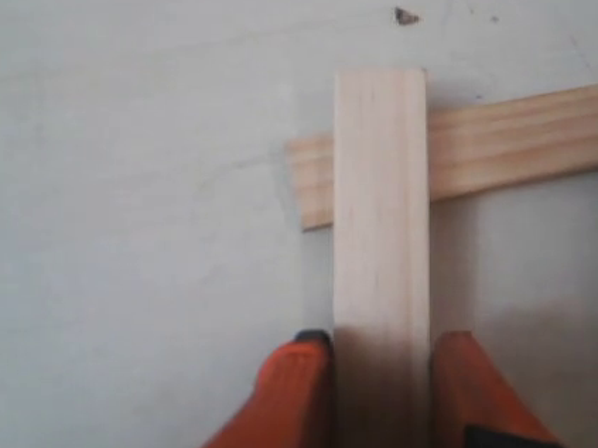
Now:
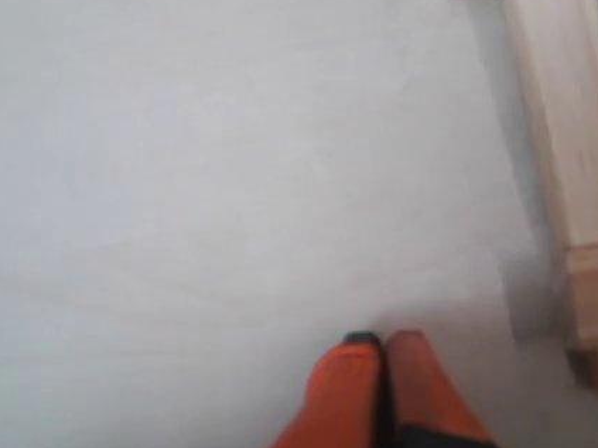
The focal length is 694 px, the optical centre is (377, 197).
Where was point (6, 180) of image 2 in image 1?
out of view
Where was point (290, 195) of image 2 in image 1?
[42, 393]
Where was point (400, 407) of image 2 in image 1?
on the gripper
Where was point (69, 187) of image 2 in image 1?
out of view
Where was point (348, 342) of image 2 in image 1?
on the gripper
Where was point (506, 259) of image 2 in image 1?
out of view
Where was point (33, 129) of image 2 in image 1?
out of view
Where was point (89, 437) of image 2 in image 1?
out of view
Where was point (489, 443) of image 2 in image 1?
on the gripper
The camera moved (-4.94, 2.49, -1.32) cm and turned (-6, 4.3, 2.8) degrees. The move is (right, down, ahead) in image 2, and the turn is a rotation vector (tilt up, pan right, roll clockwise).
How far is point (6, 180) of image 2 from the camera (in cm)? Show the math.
In image 1: out of view, so can't triangulate
Depth by eye ≈ 12.1 cm
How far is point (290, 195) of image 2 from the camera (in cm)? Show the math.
In image 1: (42, 393)
Lens distortion: small
With the camera's turn undone = (42, 393) rotated by (6, -4.3, -2.8) degrees = (-7, 340)
Disparity in x = -7 - 290 = -297 px
Pixels from centre = -7 - 377 = -384 px
Depth = (focal length · move right - pixels from centre · move ahead) / disparity = (694 · (-4.94) - (-384) · (-1.32)) / (-297) = (-3428.36 - 506.88) / (-297) = -3935.24 / (-297) = 13.2 cm
